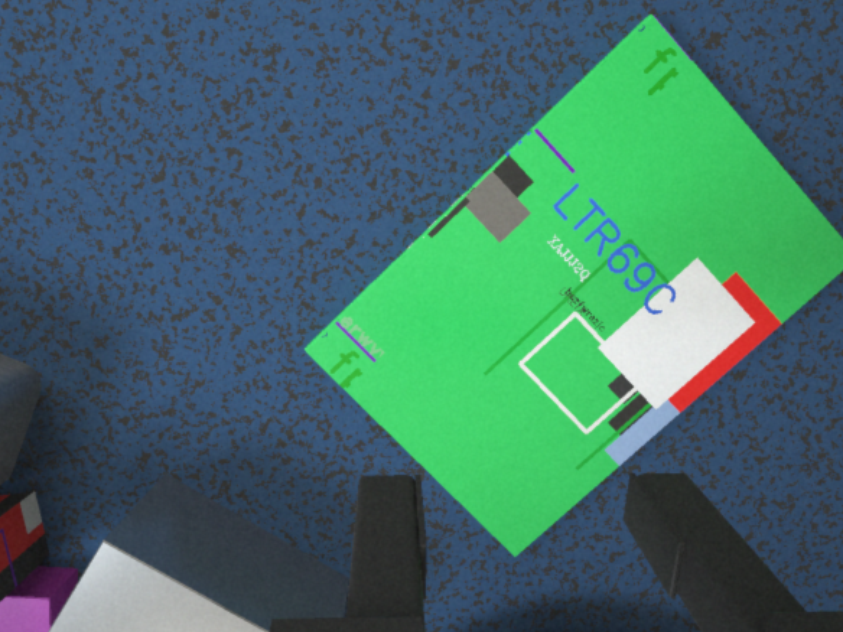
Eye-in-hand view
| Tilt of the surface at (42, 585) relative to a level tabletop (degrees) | 90 deg |
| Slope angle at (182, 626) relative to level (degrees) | 0 deg |
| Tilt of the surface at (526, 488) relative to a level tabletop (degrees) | 0 deg |
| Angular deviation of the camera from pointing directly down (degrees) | 10 deg |
